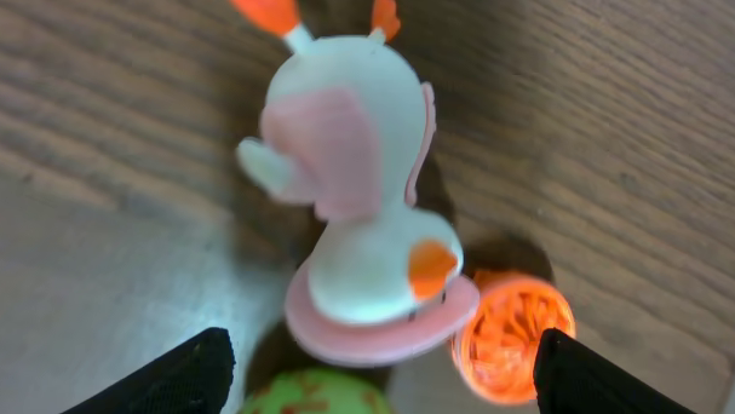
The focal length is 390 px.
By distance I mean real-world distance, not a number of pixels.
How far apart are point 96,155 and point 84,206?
0.019 m

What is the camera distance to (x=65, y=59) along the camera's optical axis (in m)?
0.137

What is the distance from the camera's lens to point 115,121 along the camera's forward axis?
142 mm

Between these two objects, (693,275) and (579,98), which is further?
(693,275)

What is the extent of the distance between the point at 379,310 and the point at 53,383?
0.129 meters

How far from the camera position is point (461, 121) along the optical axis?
164 millimetres

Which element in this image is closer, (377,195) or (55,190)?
(377,195)

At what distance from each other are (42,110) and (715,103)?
28.5cm

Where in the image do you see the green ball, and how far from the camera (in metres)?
(309, 402), 0.132 metres

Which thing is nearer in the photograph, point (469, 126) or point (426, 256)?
point (426, 256)

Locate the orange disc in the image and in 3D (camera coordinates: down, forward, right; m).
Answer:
(512, 338), at (0.051, 0.150, 0.056)

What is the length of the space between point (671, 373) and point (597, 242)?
0.086 metres

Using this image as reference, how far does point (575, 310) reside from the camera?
0.599 ft

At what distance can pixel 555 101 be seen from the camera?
0.558ft

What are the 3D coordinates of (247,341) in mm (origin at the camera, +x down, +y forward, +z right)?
(54, 158, -48)

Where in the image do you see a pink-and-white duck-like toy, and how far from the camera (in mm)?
[349, 235], 120 mm

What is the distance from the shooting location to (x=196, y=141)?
0.482 feet

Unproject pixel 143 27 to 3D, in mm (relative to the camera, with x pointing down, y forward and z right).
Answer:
(-64, 140, -79)

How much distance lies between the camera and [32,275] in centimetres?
14.2

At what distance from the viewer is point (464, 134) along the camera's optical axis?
0.539 ft
